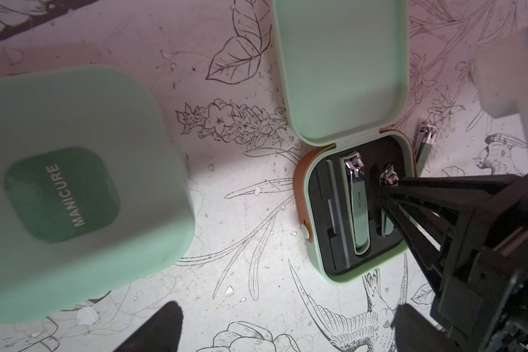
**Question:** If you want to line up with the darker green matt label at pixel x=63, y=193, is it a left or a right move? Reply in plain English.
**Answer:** With the gripper as reference, the darker green matt label at pixel x=63, y=193 sits to the left.

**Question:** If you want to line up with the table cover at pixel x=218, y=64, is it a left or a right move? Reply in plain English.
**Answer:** With the gripper as reference, the table cover at pixel x=218, y=64 sits to the left.

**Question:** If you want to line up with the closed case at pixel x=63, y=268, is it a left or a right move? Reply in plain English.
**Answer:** With the gripper as reference, the closed case at pixel x=63, y=268 sits to the left.

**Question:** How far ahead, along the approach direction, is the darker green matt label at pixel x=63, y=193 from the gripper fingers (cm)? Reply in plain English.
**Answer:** The forward offset of the darker green matt label at pixel x=63, y=193 from the gripper's fingertips along the tool axis is 4.0 cm.

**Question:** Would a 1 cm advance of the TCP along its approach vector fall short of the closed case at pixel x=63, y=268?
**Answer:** yes

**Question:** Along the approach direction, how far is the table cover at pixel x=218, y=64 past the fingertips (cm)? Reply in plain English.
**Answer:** The forward offset of the table cover at pixel x=218, y=64 from the gripper's fingertips along the tool axis is 11.4 cm.

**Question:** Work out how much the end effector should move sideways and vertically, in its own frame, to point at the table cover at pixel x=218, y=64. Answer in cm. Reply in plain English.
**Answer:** In the gripper's own frame, pointing the fingers straight at the table cover at pixel x=218, y=64 calls for a shift of 4.8 cm to the left and 8.1 cm up.

